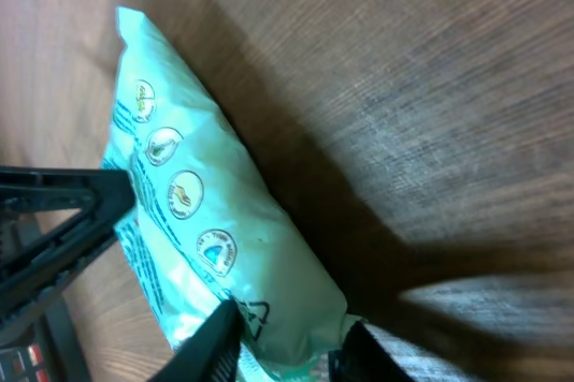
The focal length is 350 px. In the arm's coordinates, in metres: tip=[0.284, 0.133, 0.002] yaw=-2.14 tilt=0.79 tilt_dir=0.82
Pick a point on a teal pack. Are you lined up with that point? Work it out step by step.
Teal pack: pixel (216, 248)
Spot straight below the gripper: (282, 315)
Gap right in the picture ~ -0.014 m
Gap up in the picture ~ 0.018 m
Picture right, in the arm's axes = (cos(yaw), sin(yaw)) = (cos(-2.14), sin(-2.14)) = (-0.539, -0.842)
Picture up, in the arm's axes = (-sin(yaw), cos(yaw)) = (0.842, -0.539)
Move = gap right * picture right + gap up * picture up = -0.014 * (-0.539, -0.842) + 0.018 * (0.842, -0.539) = (0.023, 0.002) m
New position = tip + move = (0.284, 0.133) + (0.023, 0.002) = (0.307, 0.135) m
Distance to move = sqrt(0.023**2 + 0.002**2) = 0.023 m
Lined up (within 0.02 m)? 0.023 >= 0.02, so no
